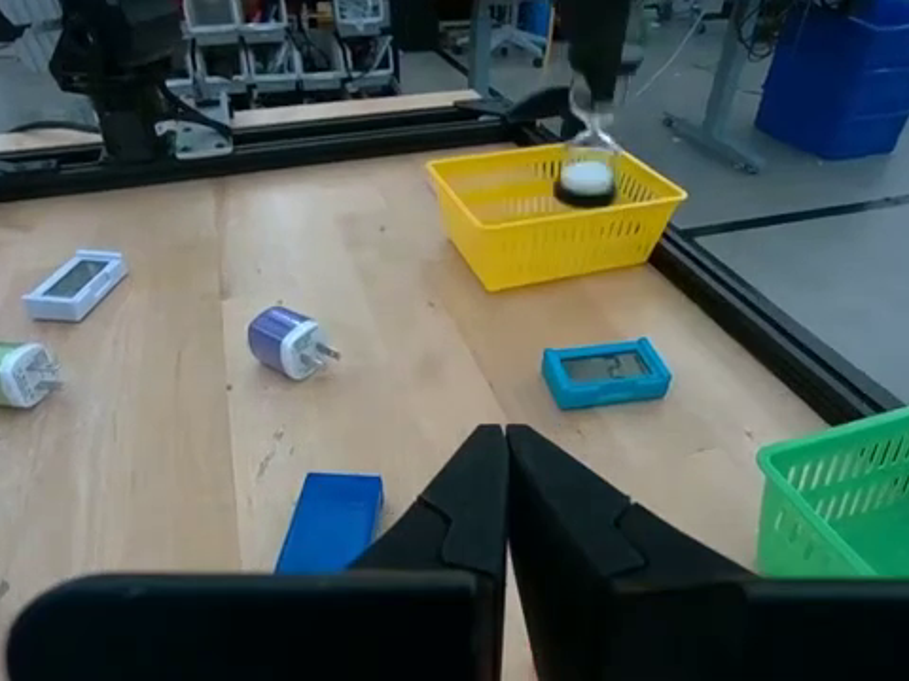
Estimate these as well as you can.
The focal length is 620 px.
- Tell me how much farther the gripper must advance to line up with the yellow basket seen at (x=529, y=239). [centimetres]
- That'd be 29.7 cm.
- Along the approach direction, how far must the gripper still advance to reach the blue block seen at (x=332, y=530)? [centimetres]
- The blue block seen at (x=332, y=530): 11.4 cm.
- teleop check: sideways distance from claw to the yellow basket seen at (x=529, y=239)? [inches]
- For the yellow basket seen at (x=529, y=239): 1.7 in right.
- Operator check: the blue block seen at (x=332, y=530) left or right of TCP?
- That's left.
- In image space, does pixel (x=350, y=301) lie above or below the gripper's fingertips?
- Pixel (x=350, y=301) appears above the gripper's fingertips in the photo.
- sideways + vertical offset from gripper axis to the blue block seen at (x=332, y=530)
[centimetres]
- The in-plane displacement from the gripper axis to the blue block seen at (x=332, y=530) amounts to 5.7 cm left and 10.6 cm down.
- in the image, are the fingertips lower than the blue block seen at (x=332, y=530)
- No.
